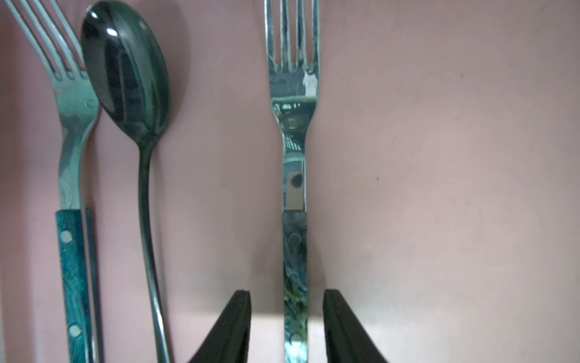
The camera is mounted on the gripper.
* **gripper line to the teal-handled fork seen at (77, 103), vertical (wrist cam):** 3 inches up
* **fingertip-to-iridescent spoon seen at (121, 52) distance:** 5 inches
* **shift to point the jaws at the grey-handled fork seen at (293, 77):** 0 inches right, then 3 inches up
* **end effector to the teal-handled fork seen at (77, 103) axial:** 2 inches
* **the teal-handled fork seen at (77, 103) lateral side relative to the gripper:** left
* **the grey-handled fork seen at (293, 77) depth value:** 4 inches
